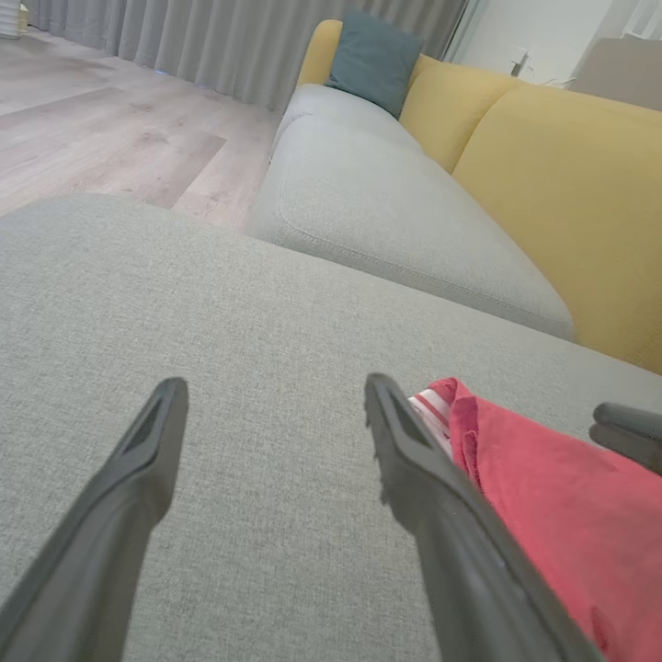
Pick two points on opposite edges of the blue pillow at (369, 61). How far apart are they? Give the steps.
Actual span ≈ 42.9 cm
Opposite edges: (337, 50), (410, 75)
Apparent span = √((410 − 337)² + (75 − 50)²) = 77 px
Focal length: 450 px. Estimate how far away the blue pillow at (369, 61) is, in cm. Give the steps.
Distance from the camera = focal length × actual span / apparent span = 450 × 42.9 / 77 = 250.7 cm
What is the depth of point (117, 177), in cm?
146.8
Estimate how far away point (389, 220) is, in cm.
73.0
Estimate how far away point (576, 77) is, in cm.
155.7
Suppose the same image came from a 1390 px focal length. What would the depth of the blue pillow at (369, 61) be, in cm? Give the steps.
Distance from the camera = focal length × actual span / apparent span = 1390 × 42.9 / 77 = 774.4 cm
